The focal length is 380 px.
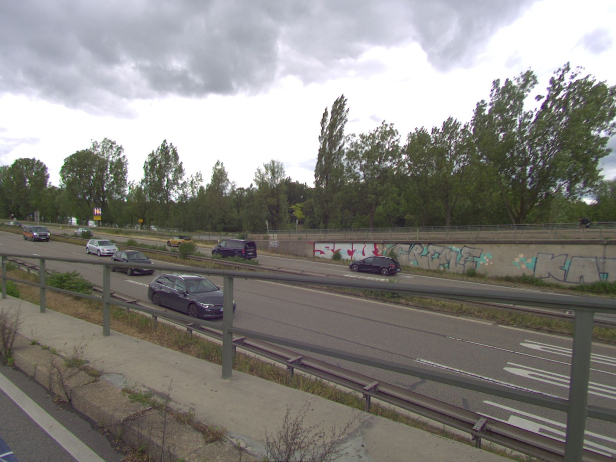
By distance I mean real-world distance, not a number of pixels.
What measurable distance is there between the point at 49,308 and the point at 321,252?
28.9m

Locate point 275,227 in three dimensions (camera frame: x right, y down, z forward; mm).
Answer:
(-5685, -580, 64916)

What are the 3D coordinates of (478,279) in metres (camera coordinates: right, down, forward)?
(13.17, 3.64, 30.95)

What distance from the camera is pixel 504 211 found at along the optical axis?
47.0 m

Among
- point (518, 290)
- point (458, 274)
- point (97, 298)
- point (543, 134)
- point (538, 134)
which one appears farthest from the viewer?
point (543, 134)

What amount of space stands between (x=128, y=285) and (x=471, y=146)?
3166 centimetres

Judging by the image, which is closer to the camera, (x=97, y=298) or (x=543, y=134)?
(x=97, y=298)

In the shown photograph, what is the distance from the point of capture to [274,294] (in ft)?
67.9

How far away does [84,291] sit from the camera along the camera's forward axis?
615 inches

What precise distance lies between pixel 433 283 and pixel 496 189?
56.5 ft

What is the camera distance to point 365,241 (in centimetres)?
4463

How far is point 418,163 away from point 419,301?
24711mm

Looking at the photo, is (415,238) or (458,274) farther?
(415,238)

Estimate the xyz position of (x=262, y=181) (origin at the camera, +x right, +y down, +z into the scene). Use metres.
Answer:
(-7.63, -7.94, 63.59)

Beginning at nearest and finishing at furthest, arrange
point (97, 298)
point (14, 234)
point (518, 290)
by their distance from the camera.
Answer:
point (97, 298) < point (518, 290) < point (14, 234)

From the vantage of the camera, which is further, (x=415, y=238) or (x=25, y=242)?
(x=25, y=242)

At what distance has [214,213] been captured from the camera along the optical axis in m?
76.2

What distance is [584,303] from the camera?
76.3 feet

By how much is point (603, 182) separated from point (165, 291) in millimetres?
41379

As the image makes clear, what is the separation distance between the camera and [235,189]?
7345 centimetres

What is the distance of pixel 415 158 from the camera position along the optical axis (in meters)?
39.8

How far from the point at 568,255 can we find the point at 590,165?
15.9 meters

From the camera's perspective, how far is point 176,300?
15049mm
